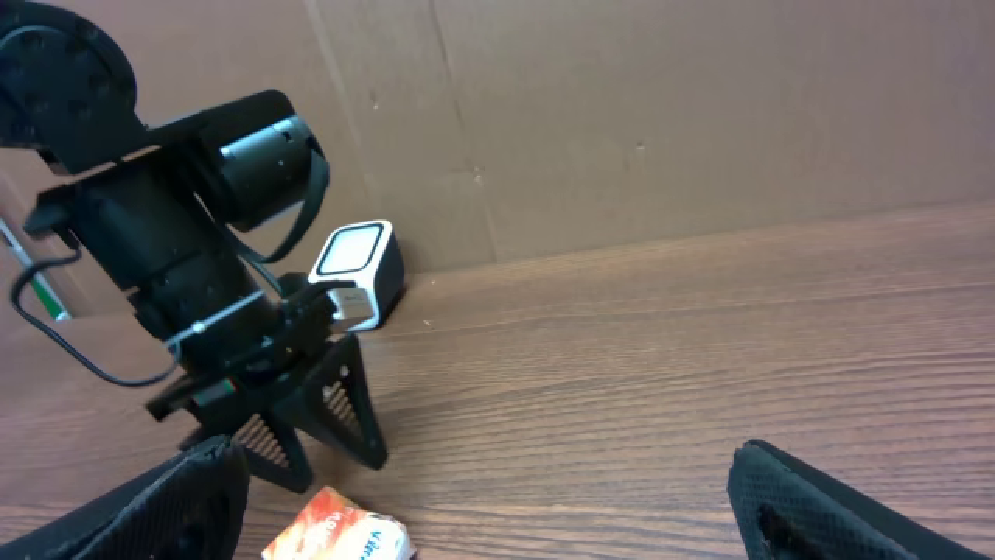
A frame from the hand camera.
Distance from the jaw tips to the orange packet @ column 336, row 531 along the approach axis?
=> 129 millimeters
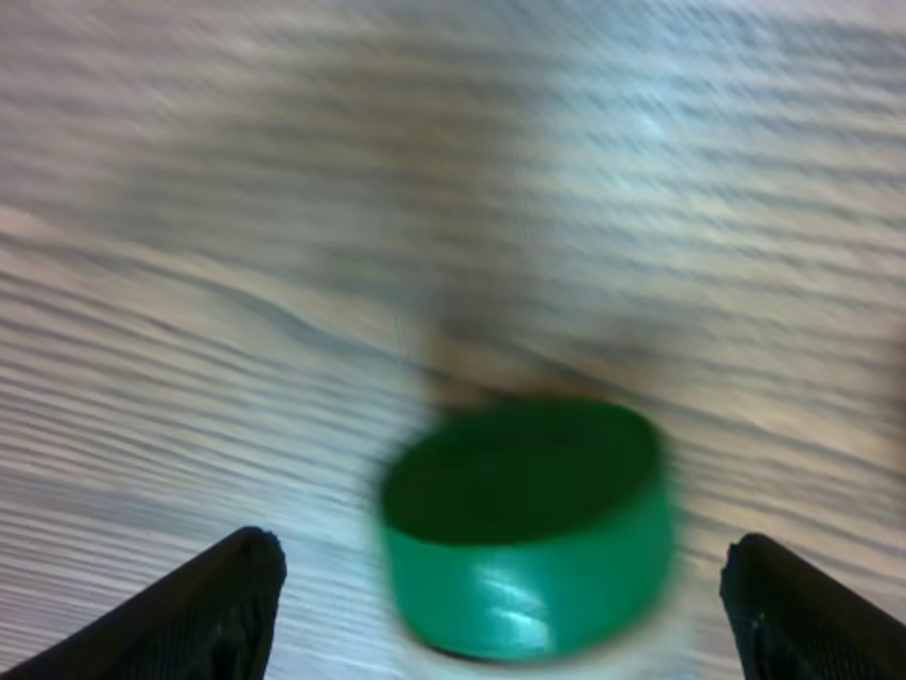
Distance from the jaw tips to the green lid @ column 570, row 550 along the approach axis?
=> 19 millimeters
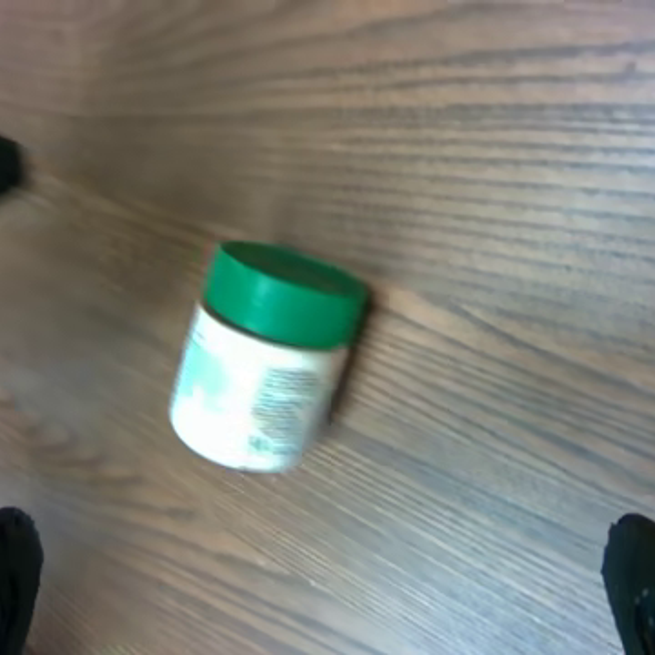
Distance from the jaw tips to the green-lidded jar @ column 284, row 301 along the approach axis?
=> 136 millimeters
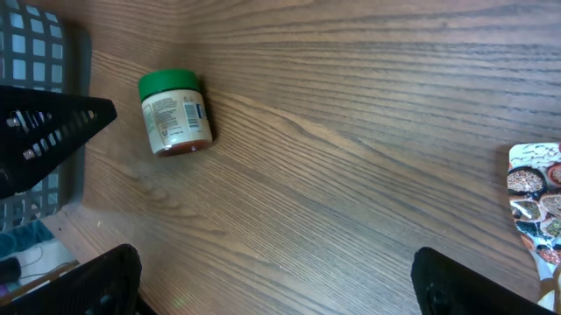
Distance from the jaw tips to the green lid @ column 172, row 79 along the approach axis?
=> 234 millimeters
